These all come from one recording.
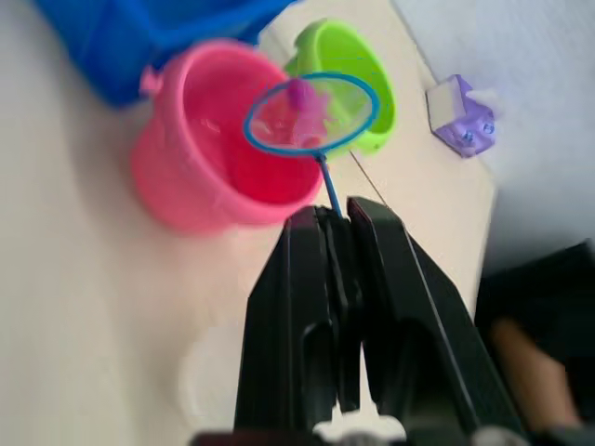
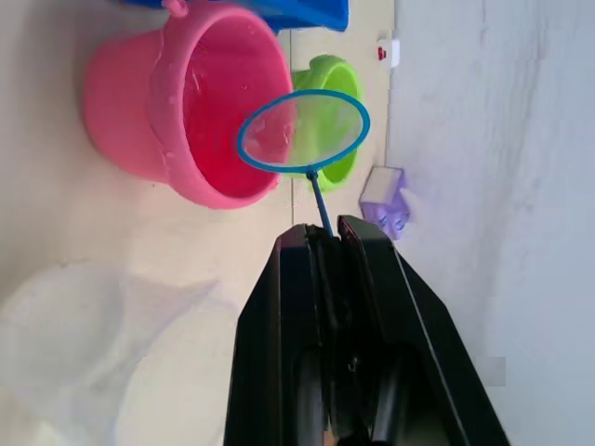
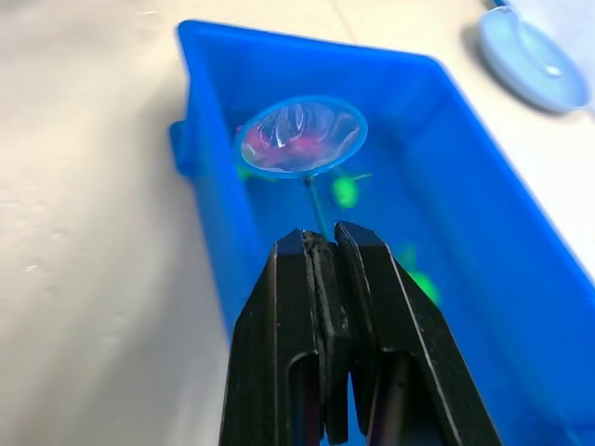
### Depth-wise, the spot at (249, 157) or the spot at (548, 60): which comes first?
The spot at (249, 157).

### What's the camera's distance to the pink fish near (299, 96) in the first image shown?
20.2 centimeters.

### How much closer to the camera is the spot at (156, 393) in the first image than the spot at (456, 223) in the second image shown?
53.8 centimeters.

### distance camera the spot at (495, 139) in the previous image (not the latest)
66.9 centimeters.

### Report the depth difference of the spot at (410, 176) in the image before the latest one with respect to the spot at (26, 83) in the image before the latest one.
56.2 centimeters.

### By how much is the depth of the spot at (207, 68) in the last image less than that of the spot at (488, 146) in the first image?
43.1 centimeters.

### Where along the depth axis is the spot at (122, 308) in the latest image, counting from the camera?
20.0 centimeters.

